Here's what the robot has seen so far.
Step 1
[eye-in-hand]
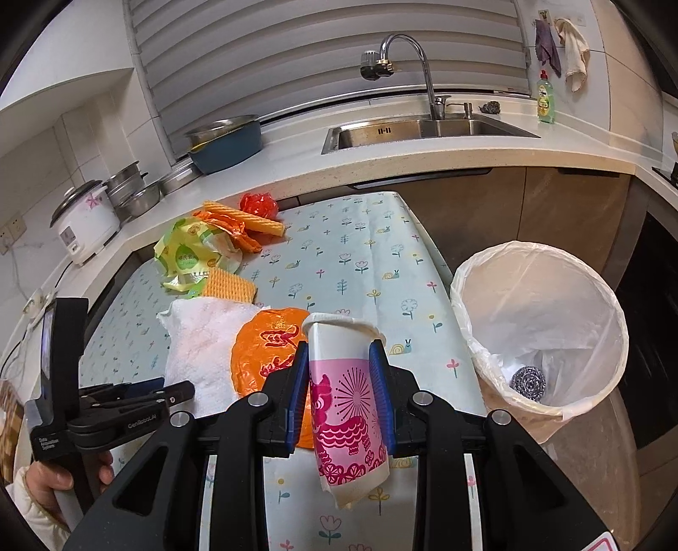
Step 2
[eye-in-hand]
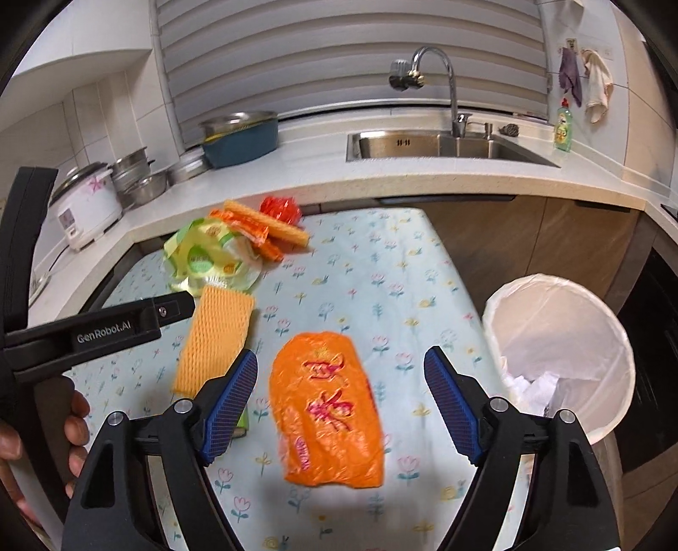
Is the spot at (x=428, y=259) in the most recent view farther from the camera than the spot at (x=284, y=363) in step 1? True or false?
true
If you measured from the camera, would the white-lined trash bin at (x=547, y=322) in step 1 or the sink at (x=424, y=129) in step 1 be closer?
the white-lined trash bin
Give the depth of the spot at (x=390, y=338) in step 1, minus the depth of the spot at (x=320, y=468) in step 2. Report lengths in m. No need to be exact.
0.09 metres
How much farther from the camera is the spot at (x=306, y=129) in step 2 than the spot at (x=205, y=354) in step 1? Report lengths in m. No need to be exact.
0.62 metres
